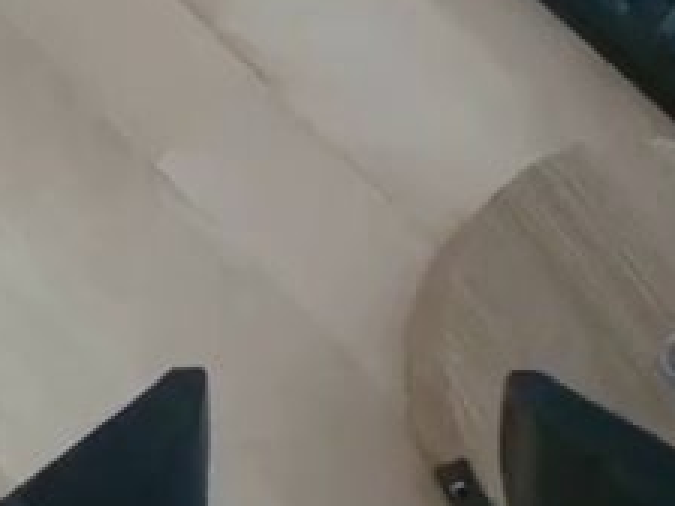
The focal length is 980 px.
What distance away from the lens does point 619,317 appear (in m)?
0.280

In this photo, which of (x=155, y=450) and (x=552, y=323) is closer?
(x=155, y=450)

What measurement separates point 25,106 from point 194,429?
0.233m

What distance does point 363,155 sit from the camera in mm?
320

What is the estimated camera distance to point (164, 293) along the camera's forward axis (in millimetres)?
289

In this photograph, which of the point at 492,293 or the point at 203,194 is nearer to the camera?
the point at 492,293

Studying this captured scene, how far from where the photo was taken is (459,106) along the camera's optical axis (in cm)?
33.4

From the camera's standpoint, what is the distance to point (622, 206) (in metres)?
0.291

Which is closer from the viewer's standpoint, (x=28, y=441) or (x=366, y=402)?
(x=28, y=441)

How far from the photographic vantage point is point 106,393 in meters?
0.275

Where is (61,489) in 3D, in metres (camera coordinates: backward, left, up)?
(-0.074, 0.021, -0.018)

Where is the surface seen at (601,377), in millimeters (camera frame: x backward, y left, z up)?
(-273, -71, -34)

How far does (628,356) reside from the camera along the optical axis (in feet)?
0.908

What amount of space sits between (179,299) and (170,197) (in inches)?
1.30

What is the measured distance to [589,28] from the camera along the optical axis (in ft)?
1.152

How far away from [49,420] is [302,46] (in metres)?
0.147

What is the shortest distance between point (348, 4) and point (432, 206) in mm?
78

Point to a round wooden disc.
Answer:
(543, 329)
